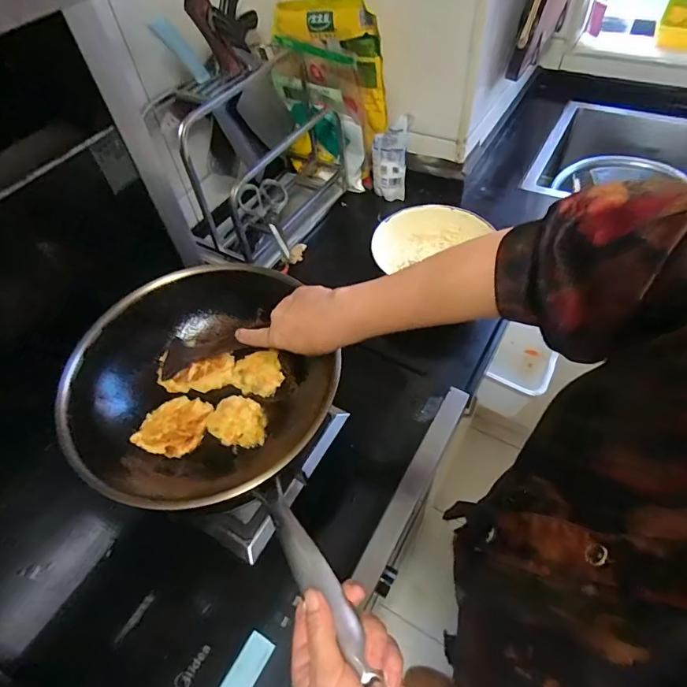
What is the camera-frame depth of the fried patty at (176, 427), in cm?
56.7
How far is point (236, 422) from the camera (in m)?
0.554
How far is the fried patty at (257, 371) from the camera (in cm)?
60.3
